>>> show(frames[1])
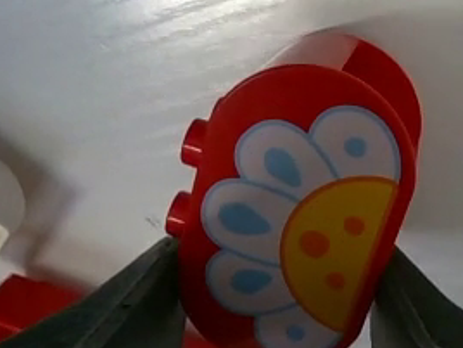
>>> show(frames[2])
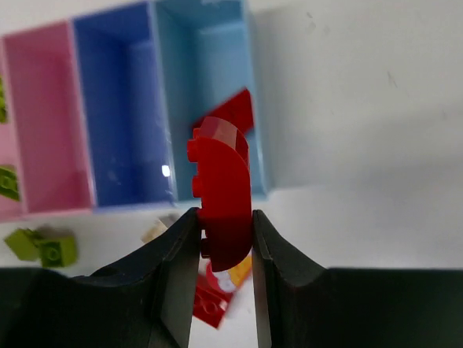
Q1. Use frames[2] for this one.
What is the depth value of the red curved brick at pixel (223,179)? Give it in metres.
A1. 0.12 meters

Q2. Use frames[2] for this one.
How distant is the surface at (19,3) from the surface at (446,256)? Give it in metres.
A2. 0.52 meters

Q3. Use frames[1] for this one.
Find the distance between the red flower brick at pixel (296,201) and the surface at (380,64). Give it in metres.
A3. 0.04 meters

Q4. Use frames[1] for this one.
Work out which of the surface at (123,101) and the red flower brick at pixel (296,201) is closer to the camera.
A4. the red flower brick at pixel (296,201)

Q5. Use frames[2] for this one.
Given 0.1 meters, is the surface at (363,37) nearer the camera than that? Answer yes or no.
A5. no

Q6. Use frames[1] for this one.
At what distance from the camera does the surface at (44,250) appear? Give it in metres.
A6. 0.19 meters

